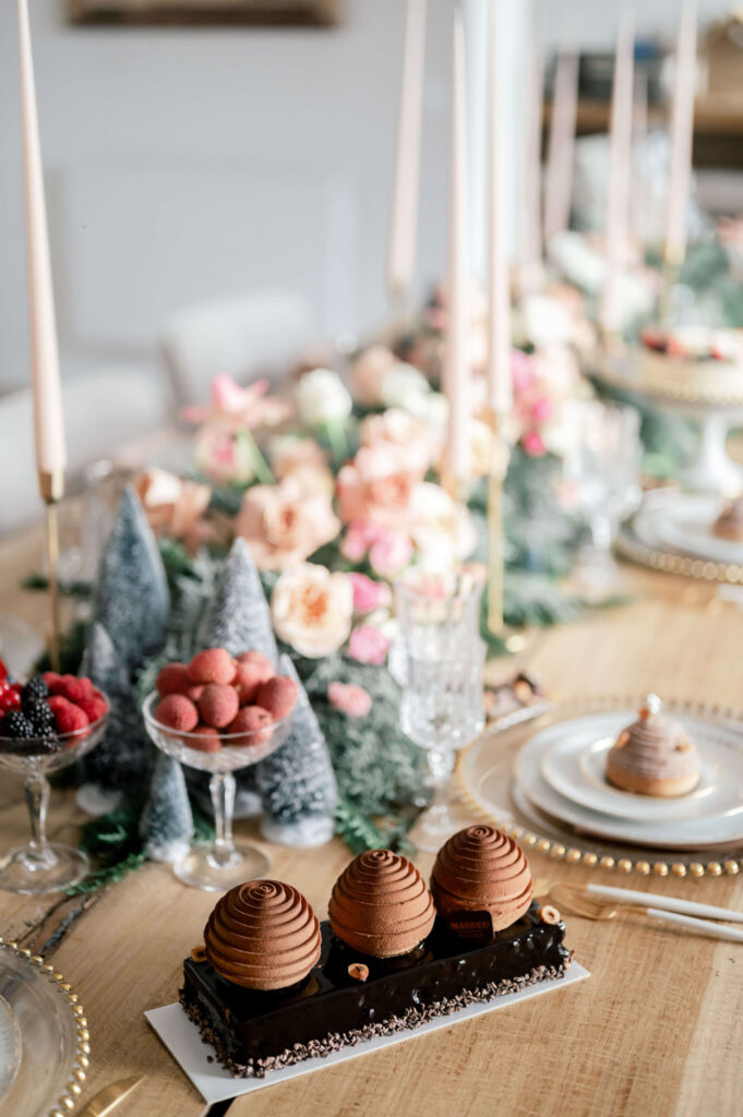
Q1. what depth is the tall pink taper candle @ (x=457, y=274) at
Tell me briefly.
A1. Roughly 1.33 m from the viewpoint.

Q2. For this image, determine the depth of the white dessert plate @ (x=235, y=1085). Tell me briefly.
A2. Its depth is about 1.00 m.

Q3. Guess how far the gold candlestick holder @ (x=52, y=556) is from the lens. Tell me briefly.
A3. The depth is 1.28 m.

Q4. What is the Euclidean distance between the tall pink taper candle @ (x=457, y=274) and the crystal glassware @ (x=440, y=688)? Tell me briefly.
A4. Around 0.30 m.

